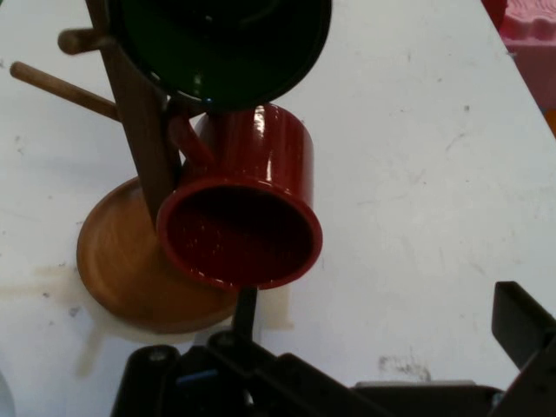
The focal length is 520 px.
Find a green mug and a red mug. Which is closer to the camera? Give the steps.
Green mug: at (222, 56), depth ≈ 26.2 cm
Red mug: at (238, 226), depth ≈ 37.9 cm
Depths: 26.2 < 37.9
Closer: green mug
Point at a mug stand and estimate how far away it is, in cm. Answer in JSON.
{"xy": [126, 271], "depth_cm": 38.5}
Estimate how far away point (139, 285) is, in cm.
37.7
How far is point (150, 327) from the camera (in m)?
0.363
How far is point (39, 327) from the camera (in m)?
0.373
